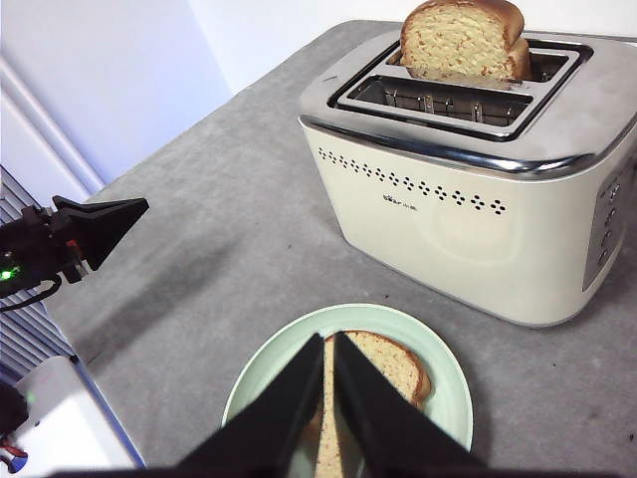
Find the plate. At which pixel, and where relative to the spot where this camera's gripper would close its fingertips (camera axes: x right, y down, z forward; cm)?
(267,367), offset (-5.7, 9.4, 30.4)

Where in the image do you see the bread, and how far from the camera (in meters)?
(387,363), 0.367 meters

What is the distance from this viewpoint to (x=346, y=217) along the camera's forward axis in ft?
1.434

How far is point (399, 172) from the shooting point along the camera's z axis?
0.321 metres

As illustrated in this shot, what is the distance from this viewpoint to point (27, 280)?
0.396m

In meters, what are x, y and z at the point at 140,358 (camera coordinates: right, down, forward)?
(-0.197, 0.129, 0.480)

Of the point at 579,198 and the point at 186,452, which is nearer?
the point at 579,198

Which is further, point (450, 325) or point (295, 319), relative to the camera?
point (295, 319)

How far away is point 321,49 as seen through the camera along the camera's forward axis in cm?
90.9

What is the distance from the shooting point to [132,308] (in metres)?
0.539

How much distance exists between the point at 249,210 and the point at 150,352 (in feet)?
0.716

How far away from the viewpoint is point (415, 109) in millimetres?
369

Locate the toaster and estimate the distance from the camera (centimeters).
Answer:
(468, 209), 30.0 centimeters

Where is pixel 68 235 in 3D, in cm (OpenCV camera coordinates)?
(-23.2, -0.2, 40.6)

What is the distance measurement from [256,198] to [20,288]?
30.0cm

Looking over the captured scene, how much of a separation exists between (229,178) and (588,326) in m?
0.500

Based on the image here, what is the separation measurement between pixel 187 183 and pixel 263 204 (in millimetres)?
166

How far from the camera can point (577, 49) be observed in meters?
0.314

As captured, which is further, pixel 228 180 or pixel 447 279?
pixel 228 180

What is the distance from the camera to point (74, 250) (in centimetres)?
41.1
